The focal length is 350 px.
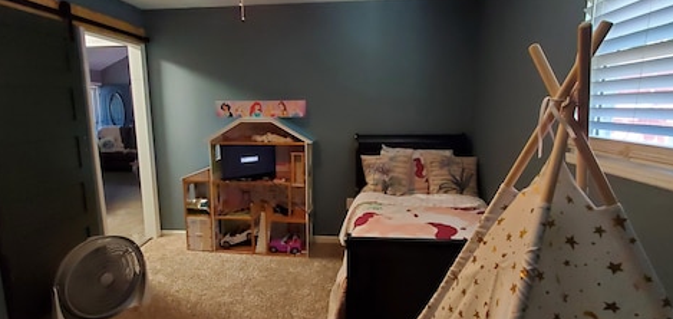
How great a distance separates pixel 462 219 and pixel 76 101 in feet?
9.16

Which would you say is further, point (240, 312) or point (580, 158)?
point (240, 312)

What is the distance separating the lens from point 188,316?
2.16 metres

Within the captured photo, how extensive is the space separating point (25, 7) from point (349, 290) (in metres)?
2.52

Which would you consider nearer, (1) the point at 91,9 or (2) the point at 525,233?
(2) the point at 525,233

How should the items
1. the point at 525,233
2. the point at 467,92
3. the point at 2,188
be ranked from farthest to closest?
1. the point at 467,92
2. the point at 2,188
3. the point at 525,233

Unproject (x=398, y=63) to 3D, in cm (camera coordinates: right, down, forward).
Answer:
(54, -85, 319)

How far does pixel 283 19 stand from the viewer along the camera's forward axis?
317 cm

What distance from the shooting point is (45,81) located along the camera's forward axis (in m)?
2.16

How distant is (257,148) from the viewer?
3119 millimetres

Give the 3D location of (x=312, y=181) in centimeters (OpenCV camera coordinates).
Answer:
(-25, 21, 337)

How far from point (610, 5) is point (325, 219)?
8.51 ft

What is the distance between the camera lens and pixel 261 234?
3.13m

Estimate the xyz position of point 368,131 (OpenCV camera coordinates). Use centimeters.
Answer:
(28, -26, 329)

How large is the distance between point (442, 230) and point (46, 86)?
264cm

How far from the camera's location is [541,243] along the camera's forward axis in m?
0.75

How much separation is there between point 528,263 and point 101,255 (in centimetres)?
226

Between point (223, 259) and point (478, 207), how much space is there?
211 cm

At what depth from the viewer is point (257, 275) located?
2.73m

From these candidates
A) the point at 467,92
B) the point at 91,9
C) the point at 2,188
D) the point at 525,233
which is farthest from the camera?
the point at 467,92

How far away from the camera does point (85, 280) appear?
6.48ft

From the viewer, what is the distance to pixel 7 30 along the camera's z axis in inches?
75.1

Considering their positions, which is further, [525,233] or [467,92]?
[467,92]
